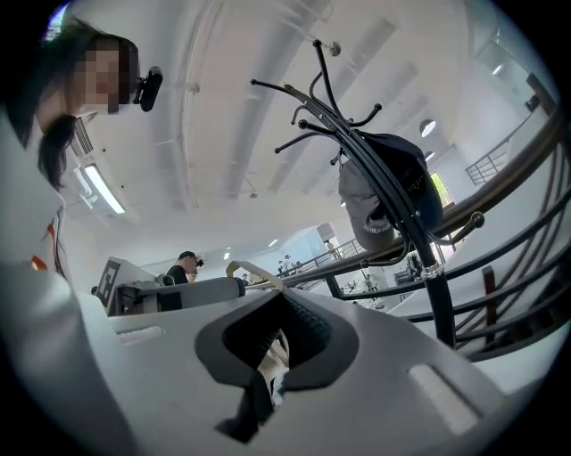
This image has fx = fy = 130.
Operator: Looking at this photo, what's the depth of pixel (287, 111)?
Robot: Approximately 7.0 ft.
Operator: Distance of pixel (283, 127) from the lens?
Robot: Approximately 8.0 ft.
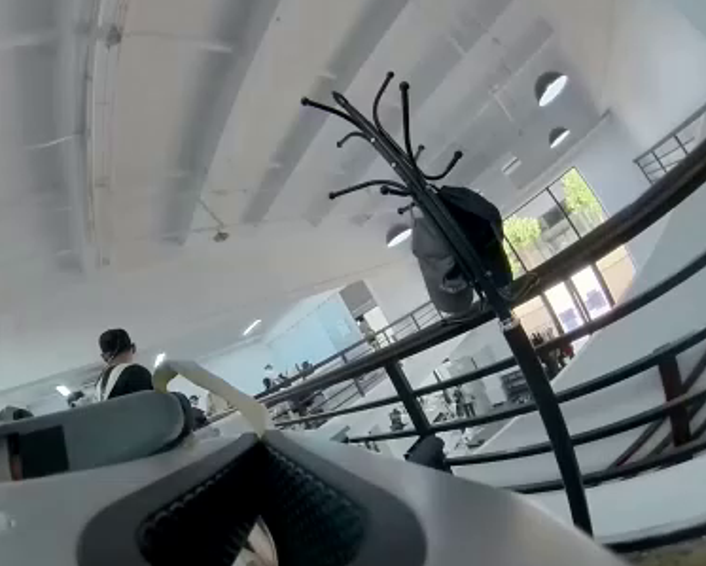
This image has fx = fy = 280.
Operator: Looking at this photo, what's the depth of pixel (10, 194)?
Robot: Approximately 4.2 ft.
Operator: Distance of pixel (279, 42) from the lens?
Robot: Approximately 7.1 ft.
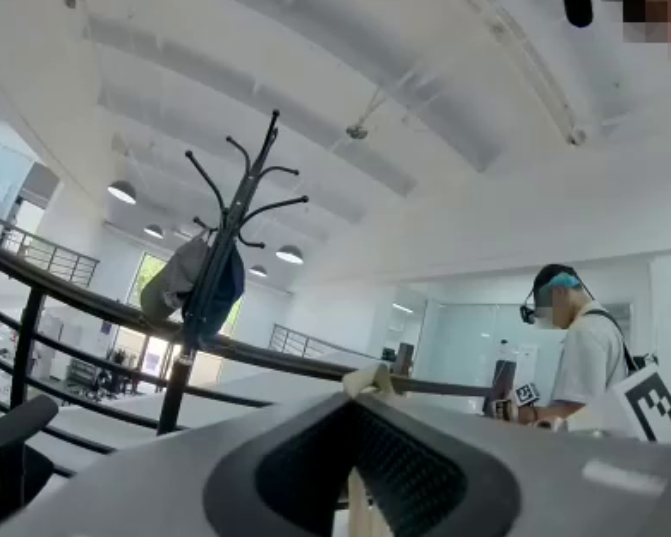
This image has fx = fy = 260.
Operator: Looking at this photo, what's the depth of pixel (426, 59)?
Robot: Approximately 6.1 ft.
Operator: Distance of pixel (177, 191) from the lens?
Robot: Approximately 15.7 ft.
